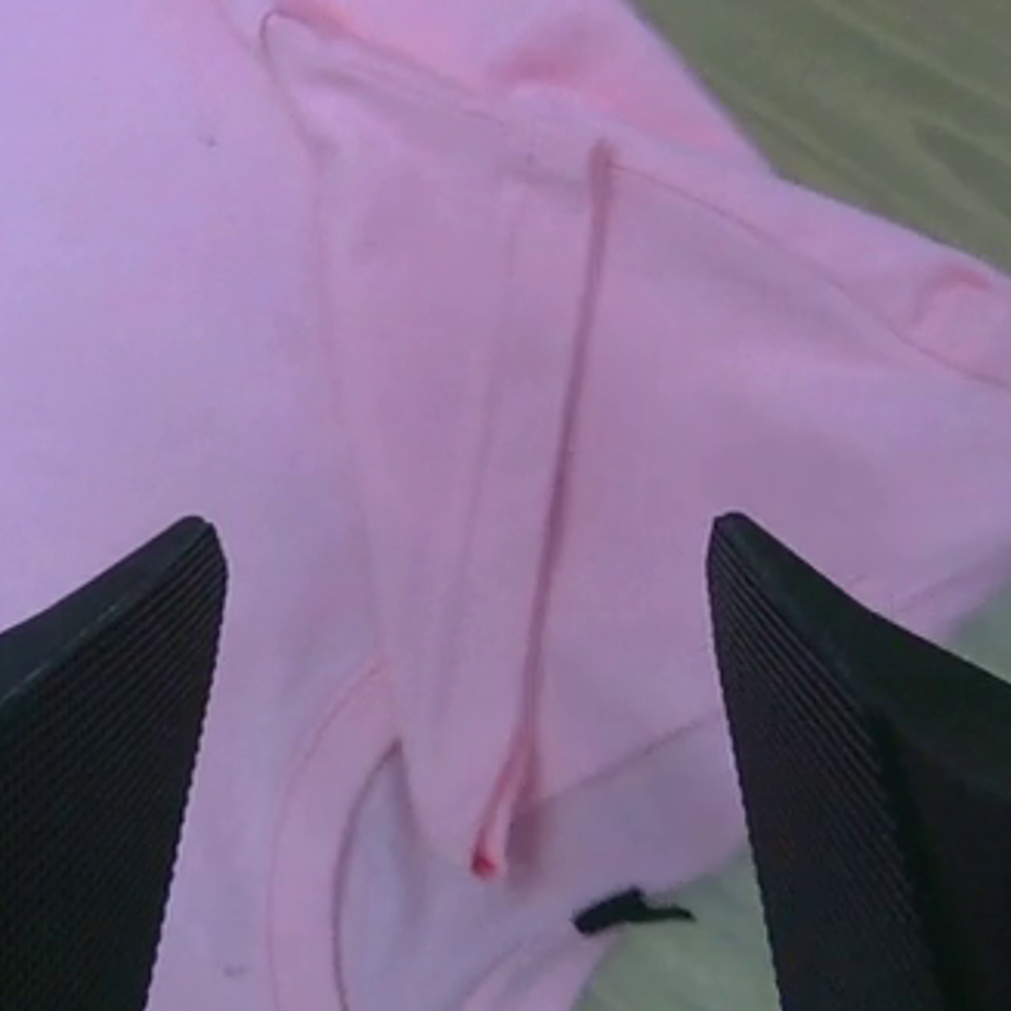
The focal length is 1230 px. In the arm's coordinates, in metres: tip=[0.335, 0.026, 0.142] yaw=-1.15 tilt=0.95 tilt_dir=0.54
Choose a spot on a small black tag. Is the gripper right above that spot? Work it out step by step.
Small black tag: pixel (632, 904)
Spot straight below the gripper: (579, 509)
Gap right in the image ≈ 0.010 m
Gap up in the image ≈ -0.087 m
Image right, in the arm's axes = (cos(yaw), sin(yaw)) = (cos(-1.15), sin(-1.15)) = (0.408, -0.913)
Image up, in the arm's axes = (-sin(yaw), cos(yaw)) = (0.913, 0.408)
Move = gap right * image right + gap up * image up = 0.010 * (0.408, -0.913) + (-0.087) * (0.913, 0.408) = (-0.075, -0.045) m
Target = tip + move = (0.335, 0.026) + (-0.075, -0.045) = (0.260, -0.019) m
Length of the move = sqrt((-0.075)^2 + (-0.045)^2) = 0.087 m
Lined up (within 0.02 m)? 0.087 >= 0.02, so no
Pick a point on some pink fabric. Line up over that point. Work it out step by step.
Pink fabric: pixel (69, 122)
Spot straight below the gripper: (579, 509)
Gap right in the image ≈ -0.124 m
Gap up in the image ≈ 0.095 m
Image right, in the arm's axes = (cos(yaw), sin(yaw)) = (cos(-1.15), sin(-1.15)) = (0.408, -0.913)
Image up, in the arm's axes = (-sin(yaw), cos(yaw)) = (0.913, 0.408)
Move = gap right * image right + gap up * image up = -0.124 * (0.408, -0.913) + 0.095 * (0.913, 0.408) = (0.036, 0.152) m
Target = tip + move = (0.335, 0.026) + (0.036, 0.152) = (0.371, 0.178) m
Length of the move = sqrt(0.036^2 + 0.152^2) = 0.156 m
Lined up before moving (within 0.02 m)? 0.156 >= 0.02, so no
